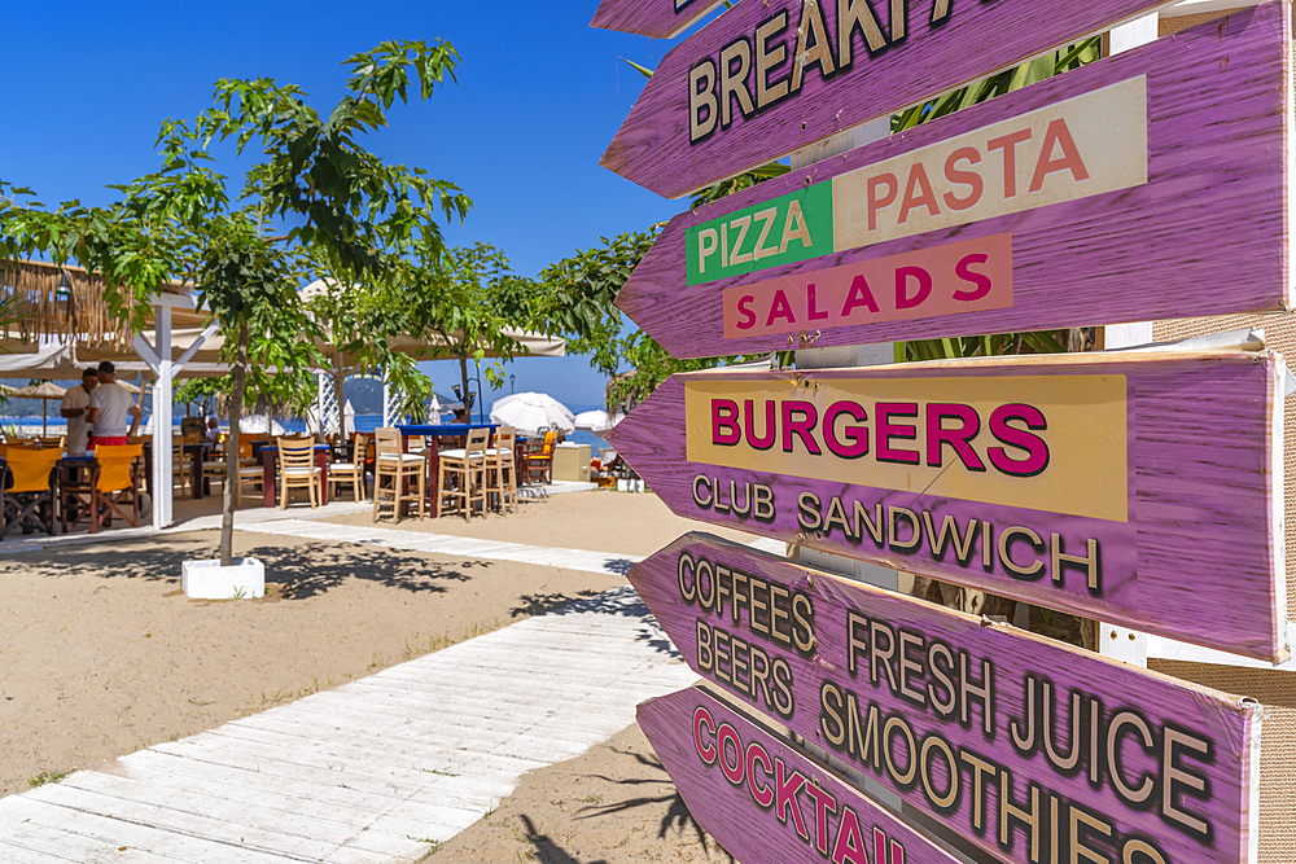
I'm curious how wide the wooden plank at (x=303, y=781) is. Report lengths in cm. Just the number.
10.0

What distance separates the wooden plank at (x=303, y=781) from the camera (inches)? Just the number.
166.8

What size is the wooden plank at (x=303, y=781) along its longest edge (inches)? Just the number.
61.1

